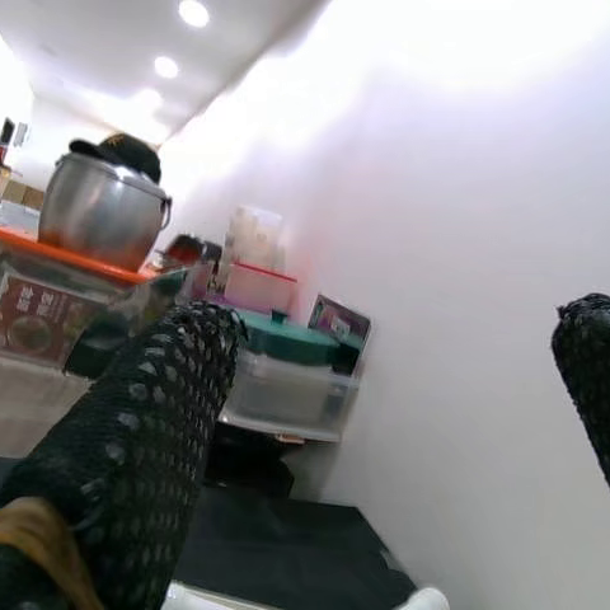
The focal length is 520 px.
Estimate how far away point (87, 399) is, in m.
0.07
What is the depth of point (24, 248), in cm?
105.7
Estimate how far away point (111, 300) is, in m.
1.15
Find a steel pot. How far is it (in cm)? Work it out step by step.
Position in the image: (103, 212)
Endpoints: (90, 257), (120, 166)
Apparent span = √((120 - 90)² + (257 - 166)²) = 96 px
Real span ≈ 21.1 cm
Distance from the camera = focal length × real span / apparent span = 520 × 21.1 / 96 = 114.3 cm
